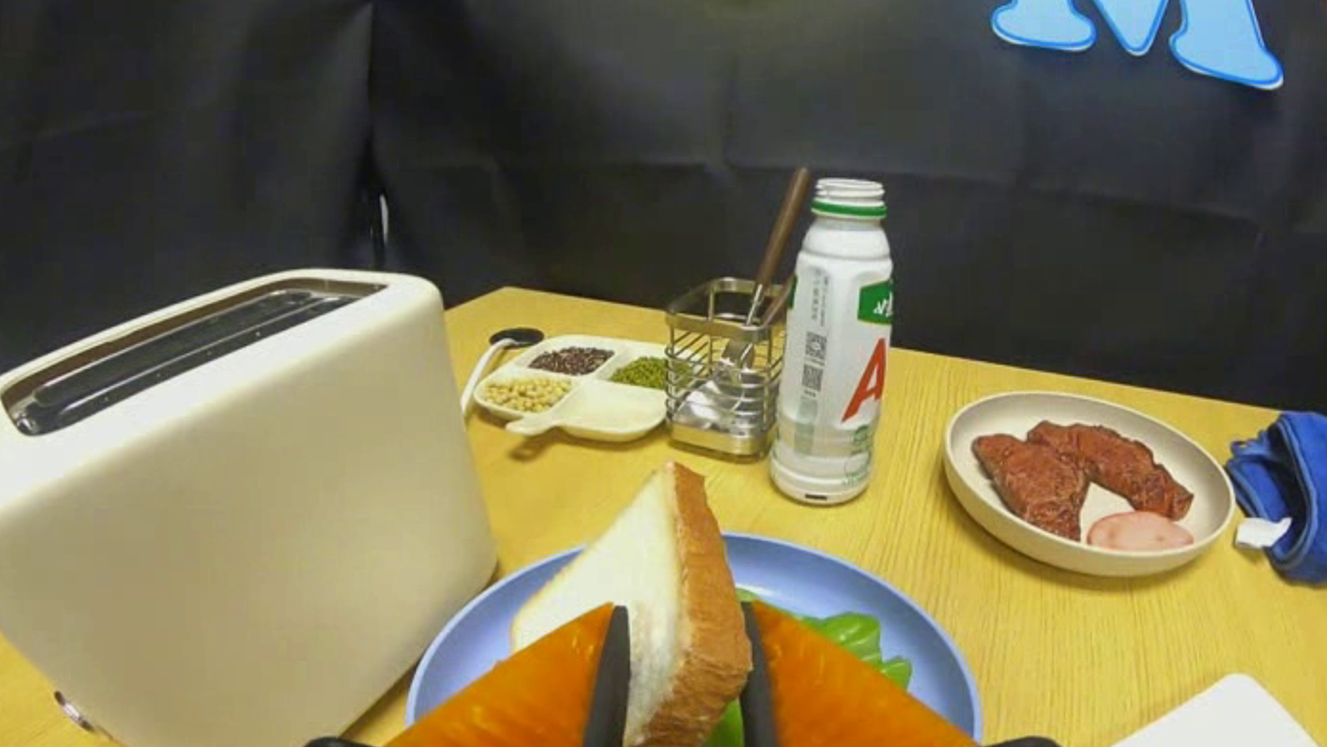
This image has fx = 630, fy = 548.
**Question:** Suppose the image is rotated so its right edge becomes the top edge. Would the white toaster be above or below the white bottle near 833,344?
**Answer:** Below.

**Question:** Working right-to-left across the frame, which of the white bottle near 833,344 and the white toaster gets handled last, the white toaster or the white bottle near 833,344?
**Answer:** The white toaster.

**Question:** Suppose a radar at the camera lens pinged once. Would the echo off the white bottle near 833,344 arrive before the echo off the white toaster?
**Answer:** No.

